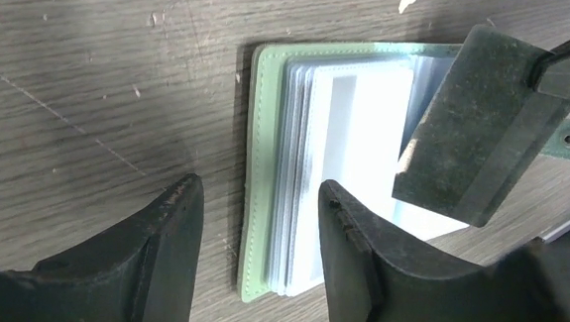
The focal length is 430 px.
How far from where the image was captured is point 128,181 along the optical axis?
136 millimetres

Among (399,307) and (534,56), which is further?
(534,56)

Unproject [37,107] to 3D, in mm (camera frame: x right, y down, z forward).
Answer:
(-68, -15, 113)

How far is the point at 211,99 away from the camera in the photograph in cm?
14.2

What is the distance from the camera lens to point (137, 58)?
123 mm

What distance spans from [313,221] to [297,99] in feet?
0.166

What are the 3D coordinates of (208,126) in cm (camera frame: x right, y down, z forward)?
(-2.6, -1.2, 14.5)

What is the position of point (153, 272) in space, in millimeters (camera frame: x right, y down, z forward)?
(-25, 21, 82)

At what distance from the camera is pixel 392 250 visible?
0.084 meters

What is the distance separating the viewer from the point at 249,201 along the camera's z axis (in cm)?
16.4

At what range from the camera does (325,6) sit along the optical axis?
0.154 meters

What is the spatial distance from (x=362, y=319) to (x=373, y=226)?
23 millimetres

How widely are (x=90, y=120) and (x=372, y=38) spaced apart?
0.112 metres

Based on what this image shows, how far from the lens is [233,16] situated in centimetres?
13.5

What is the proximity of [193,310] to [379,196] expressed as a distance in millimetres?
90

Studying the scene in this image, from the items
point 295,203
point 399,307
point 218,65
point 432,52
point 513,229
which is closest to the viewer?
point 399,307

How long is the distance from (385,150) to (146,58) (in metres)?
0.102

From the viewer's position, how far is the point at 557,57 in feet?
0.547

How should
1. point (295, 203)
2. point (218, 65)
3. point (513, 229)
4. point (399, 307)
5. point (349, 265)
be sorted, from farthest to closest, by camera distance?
point (513, 229)
point (295, 203)
point (218, 65)
point (349, 265)
point (399, 307)

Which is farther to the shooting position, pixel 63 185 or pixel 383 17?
pixel 383 17

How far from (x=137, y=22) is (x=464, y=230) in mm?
235

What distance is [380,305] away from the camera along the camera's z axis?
0.230 ft

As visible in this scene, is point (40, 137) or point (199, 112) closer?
point (40, 137)
